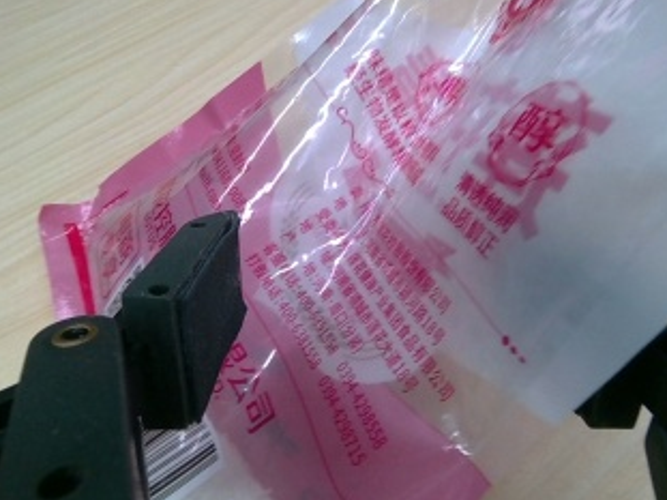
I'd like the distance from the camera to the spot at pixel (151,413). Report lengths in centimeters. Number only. 7.3
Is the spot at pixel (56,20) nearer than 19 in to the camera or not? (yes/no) Yes
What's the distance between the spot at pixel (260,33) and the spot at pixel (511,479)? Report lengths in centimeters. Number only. 24.3
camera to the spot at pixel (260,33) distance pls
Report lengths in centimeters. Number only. 25.8
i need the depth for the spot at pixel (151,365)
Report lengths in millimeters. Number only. 73
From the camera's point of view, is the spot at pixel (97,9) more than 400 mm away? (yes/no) No
